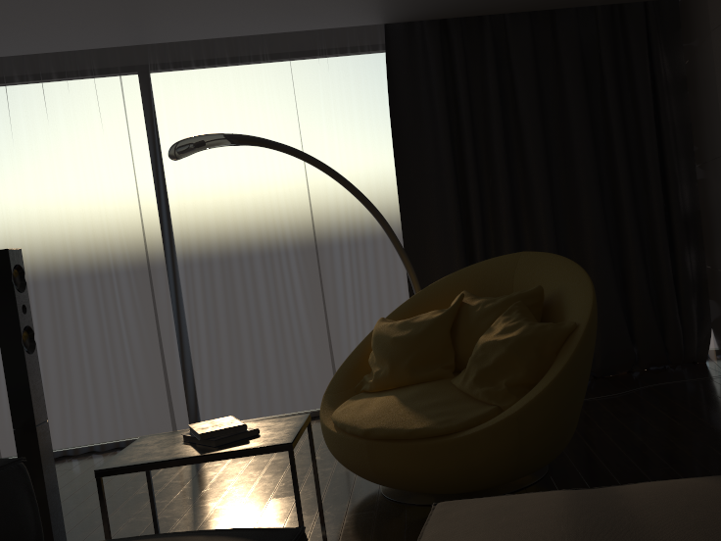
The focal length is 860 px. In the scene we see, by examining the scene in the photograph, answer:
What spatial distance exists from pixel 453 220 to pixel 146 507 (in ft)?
8.24

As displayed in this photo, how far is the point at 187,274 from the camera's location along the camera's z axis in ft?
19.7

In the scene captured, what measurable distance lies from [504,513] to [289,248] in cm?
397

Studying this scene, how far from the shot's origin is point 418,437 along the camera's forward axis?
11.5 ft

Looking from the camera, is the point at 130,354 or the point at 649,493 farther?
the point at 130,354

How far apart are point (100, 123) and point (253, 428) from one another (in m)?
3.63

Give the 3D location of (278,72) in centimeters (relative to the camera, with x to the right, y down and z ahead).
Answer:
(-54, -133, 595)

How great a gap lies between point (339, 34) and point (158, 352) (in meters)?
2.46

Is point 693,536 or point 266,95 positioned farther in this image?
point 266,95

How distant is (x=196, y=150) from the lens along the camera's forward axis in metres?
4.32

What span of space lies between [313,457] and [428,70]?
10.5 feet

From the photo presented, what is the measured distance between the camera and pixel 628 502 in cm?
202

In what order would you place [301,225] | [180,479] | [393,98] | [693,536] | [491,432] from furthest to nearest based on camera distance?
1. [301,225]
2. [393,98]
3. [180,479]
4. [491,432]
5. [693,536]

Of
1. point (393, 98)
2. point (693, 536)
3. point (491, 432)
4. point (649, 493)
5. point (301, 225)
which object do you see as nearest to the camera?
point (693, 536)

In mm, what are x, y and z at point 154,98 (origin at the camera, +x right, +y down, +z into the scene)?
(-1325, -1121, 5886)

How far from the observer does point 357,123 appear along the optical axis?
19.6 feet

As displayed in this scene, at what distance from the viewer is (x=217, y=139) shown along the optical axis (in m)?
4.38

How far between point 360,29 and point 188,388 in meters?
2.69

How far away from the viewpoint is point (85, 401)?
19.7ft

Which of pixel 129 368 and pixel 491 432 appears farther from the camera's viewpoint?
pixel 129 368

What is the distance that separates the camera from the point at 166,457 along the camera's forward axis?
110 inches

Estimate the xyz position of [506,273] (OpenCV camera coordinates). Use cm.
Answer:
(74, 2, 433)

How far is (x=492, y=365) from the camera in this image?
11.9 ft
